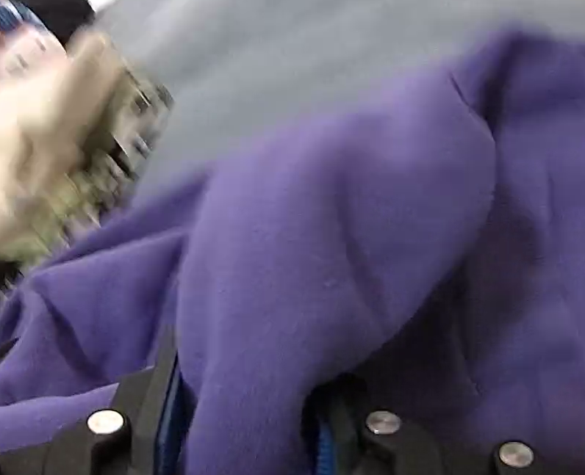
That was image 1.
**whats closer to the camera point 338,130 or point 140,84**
Point 338,130

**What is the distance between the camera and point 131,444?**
7 centimeters

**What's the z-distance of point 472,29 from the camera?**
28 centimeters

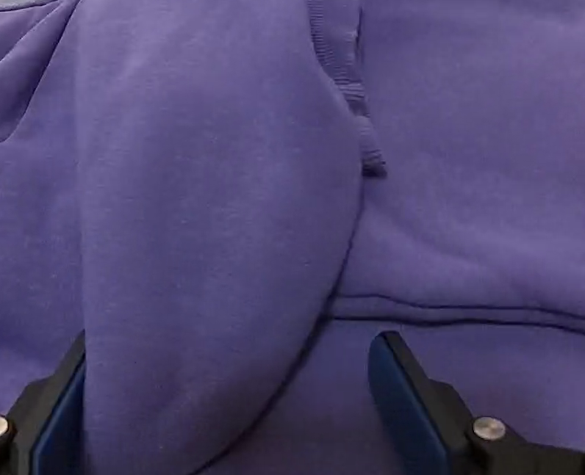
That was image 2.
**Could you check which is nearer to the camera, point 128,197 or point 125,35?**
Point 128,197

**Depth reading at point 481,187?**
14 centimeters

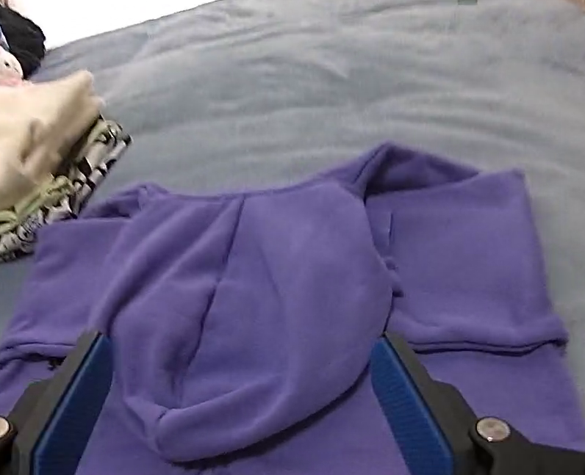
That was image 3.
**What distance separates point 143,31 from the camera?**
109 centimeters

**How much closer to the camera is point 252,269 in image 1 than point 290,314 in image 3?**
22 centimeters

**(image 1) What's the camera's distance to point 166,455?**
7 centimeters

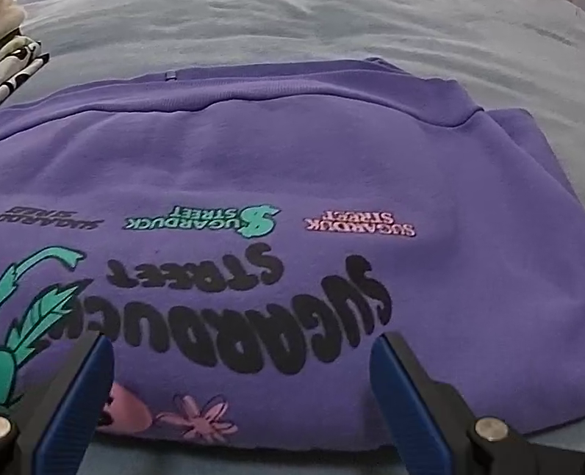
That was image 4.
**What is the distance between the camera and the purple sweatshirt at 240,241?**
18 centimeters

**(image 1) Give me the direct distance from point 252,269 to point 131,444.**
4 centimeters

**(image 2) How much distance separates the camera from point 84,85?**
14 centimeters

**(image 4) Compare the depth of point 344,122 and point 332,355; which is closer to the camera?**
Point 332,355

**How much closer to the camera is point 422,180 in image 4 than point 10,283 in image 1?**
24 centimeters

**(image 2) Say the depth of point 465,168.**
14 centimeters

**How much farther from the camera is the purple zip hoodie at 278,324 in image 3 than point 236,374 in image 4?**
18 centimeters

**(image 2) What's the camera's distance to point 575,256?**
12 centimeters

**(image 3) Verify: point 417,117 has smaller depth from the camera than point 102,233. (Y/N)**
N

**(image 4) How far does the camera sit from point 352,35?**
48 centimeters

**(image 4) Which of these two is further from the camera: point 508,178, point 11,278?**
Point 508,178

